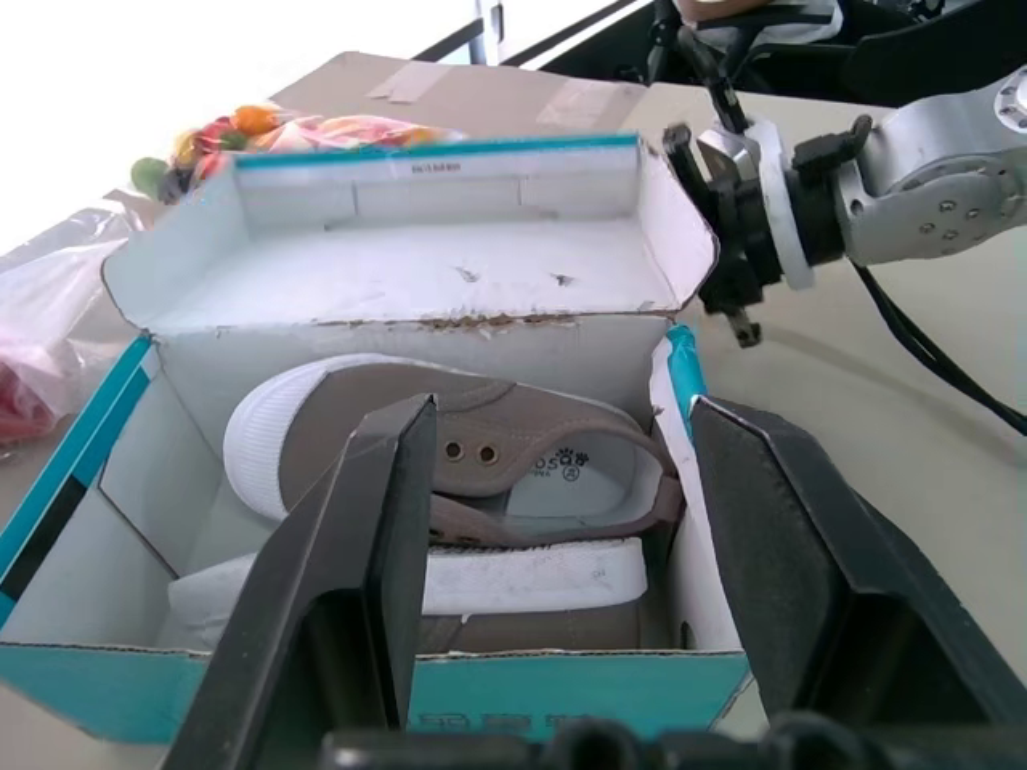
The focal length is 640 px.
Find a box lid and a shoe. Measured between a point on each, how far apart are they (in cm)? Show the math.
Box lid: at (533, 228), depth ≈ 32.5 cm
Shoe: at (536, 466), depth ≈ 24.2 cm
Offset across the image ≈ 11.2 cm
Depth offset = 32.5 - 24.2 = 8.3 cm
Distance = √(offset across the image² + depth offset²) = √(11.2² + 8.3²) = 13.9 cm
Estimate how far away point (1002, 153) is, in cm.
24.4
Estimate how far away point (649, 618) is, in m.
0.238
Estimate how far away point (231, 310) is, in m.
0.279
